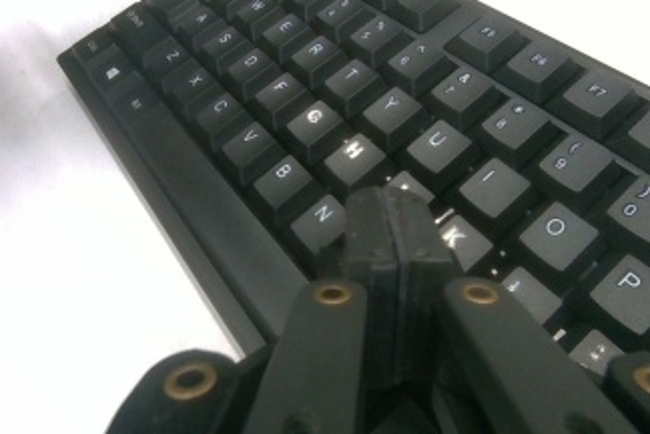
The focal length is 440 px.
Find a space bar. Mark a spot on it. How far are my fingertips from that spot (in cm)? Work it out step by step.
Where the fingertips would meet: at (377, 218), depth ~ 11.2 cm
Space bar: at (261, 276), depth ~ 11.3 cm
Forward = object depth - fingertip depth = 11.3 - 11.2 = 0.1 cm
Right of the fingertips ~ -3.0 cm
Down from the fingertips ~ 1.5 cm
Distance = sqrt(forward**2 + right**2 + down**2) = sqrt(0.1**2 + (-3.0)**2 + 1.5**2) = 3.4 cm
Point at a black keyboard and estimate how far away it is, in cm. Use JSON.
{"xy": [303, 77], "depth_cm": 14.7}
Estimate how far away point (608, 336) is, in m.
0.093
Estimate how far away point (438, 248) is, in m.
0.076
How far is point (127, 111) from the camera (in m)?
0.156
